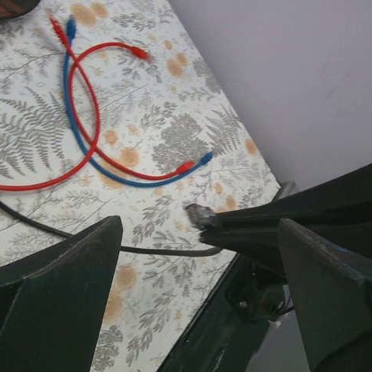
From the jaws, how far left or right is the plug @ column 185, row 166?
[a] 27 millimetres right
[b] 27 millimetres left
b
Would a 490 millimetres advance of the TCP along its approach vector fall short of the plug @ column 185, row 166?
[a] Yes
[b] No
b
